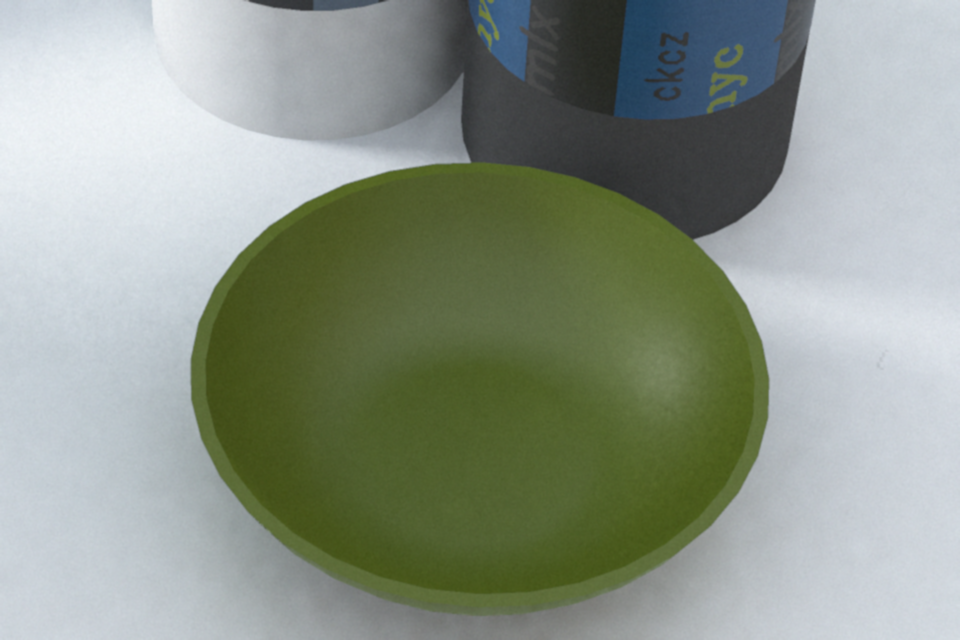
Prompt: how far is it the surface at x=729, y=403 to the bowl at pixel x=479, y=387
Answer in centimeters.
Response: 5.6 cm.

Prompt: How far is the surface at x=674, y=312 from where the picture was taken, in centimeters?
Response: 58.7 cm.

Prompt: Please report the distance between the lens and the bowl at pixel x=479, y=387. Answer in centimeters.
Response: 59.2 cm.

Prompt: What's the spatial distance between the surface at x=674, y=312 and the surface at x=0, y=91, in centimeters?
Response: 17.1 cm.

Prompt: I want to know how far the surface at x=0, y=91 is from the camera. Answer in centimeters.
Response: 65.0 cm.

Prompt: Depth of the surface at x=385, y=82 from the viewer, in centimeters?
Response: 63.6 cm.

